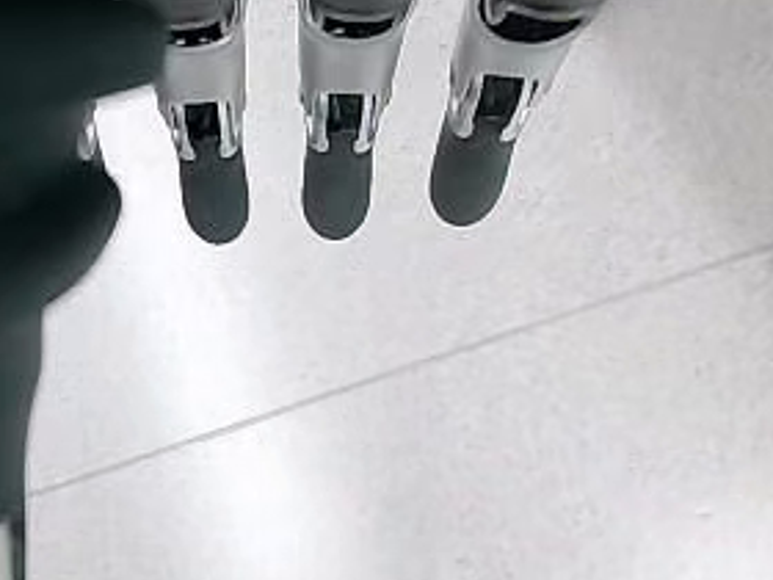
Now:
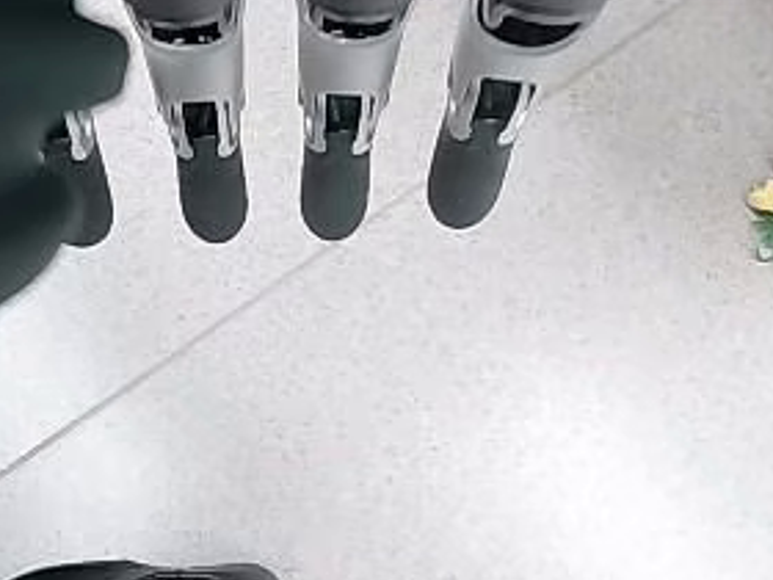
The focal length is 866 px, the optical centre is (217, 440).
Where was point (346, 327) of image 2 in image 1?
[454, 430]
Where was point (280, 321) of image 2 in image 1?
[391, 406]
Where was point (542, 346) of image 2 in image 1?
[655, 507]
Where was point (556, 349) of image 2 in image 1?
[669, 514]
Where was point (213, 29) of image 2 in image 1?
on the gripper
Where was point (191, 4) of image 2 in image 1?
on the gripper
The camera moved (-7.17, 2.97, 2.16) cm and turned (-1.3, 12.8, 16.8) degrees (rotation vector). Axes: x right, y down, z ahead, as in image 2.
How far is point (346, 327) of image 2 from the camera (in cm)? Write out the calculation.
In image 1: (454, 430)
Lens distortion: small
Without the rotation = (454, 430) rotated by (1.3, -12.8, -16.8) degrees = (242, 373)
Parallax in x = 242 − 346 = -104 px
Pixels from centre = 242 − 217 = 25 px
Depth = (focal length × move right − pixels from centre × move ahead) / parallax = (866 × (-7.17) − 25 × 2.16) / (-104) = (-6209.22 − 54) / (-104) = -6263.22 / (-104) = 60.2 cm
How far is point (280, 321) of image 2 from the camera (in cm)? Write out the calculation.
In image 1: (391, 406)
Lens distortion: small
Without the rotation = (391, 406) rotated by (1.3, -12.8, -16.8) degrees = (178, 367)
Parallax in x = 178 − 280 = -102 px
Pixels from centre = 178 − 217 = -39 px
Depth = (focal length × move right − pixels from centre × move ahead) / parallax = (866 × (-7.17) − (-39) × 2.16) / (-102) = (-6209.22 − (-84.24)) / (-102) = -6124.98 / (-102) = 60.0 cm
